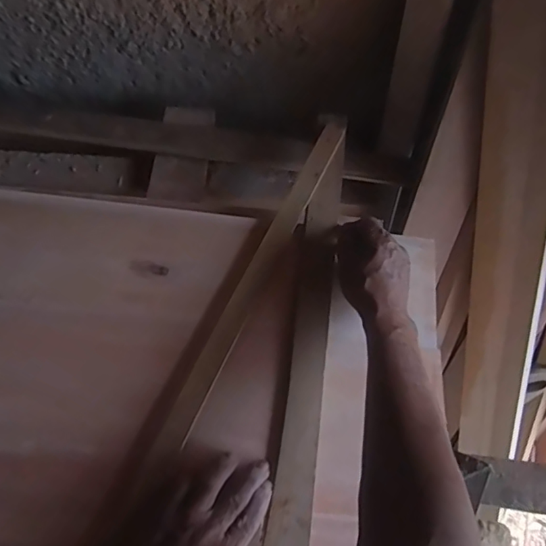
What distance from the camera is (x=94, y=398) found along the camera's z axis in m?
0.576

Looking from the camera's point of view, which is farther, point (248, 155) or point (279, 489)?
point (248, 155)

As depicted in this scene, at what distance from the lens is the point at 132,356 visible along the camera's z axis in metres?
0.593

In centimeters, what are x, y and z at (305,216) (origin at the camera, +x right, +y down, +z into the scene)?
(4.2, -7.2, 65.0)

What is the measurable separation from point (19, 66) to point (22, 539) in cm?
73.1

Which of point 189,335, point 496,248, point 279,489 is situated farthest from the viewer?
point 496,248

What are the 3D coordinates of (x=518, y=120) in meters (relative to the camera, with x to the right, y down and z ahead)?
(0.278, -0.173, 0.557)

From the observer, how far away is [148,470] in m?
0.525

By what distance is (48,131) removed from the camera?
81.4 cm

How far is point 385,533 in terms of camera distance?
0.329m

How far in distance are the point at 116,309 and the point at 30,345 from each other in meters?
0.098

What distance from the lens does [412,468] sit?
354 millimetres

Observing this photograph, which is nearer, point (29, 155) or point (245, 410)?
point (245, 410)

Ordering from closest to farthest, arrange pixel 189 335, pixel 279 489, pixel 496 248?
pixel 279 489, pixel 189 335, pixel 496 248

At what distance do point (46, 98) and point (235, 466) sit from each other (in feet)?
2.437

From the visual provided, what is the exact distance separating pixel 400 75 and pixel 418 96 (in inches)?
1.55

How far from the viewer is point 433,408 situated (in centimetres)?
40.4

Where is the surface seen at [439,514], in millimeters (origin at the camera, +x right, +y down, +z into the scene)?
(106, 154, 327)

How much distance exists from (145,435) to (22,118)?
56.1 centimetres

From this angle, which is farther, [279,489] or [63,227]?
[63,227]

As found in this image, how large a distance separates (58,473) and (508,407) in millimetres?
677

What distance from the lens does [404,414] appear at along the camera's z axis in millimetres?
391

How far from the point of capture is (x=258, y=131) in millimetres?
901
